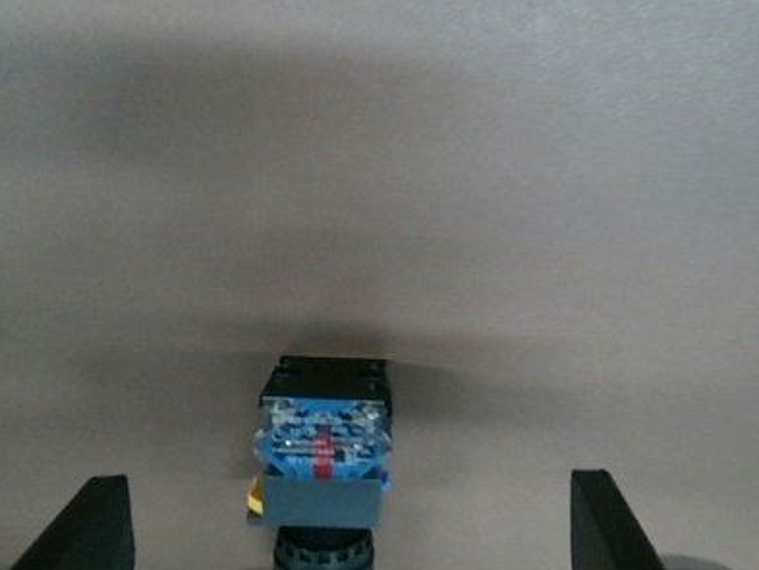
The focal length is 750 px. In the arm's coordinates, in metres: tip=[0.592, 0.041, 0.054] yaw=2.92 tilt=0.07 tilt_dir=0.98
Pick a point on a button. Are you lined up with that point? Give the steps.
Button: at (323, 511)
Going straight down, the gripper lands at: (361, 419)
Offset right in the picture ≈ -0.011 m
Offset up in the picture ≈ -0.026 m
Picture right, in the arm's axes = (cos(yaw), sin(yaw)) = (cos(2.92), sin(2.92)) = (-0.976, 0.220)
Picture up, in the arm's axes = (-sin(yaw), cos(yaw)) = (-0.220, -0.976)
Move = offset right · picture right + offset up · picture up = -0.011 · (-0.976, 0.220) + (-0.026) · (-0.220, -0.976) = (0.016, 0.023) m
Goal = tip + move = (0.592, 0.041) + (0.016, 0.023) = (0.608, 0.064) m
Distance to move = √(0.016² + 0.023²) = 0.028 m
Lined up (within 0.02 m)? 0.028 ≥ 0.02, so no
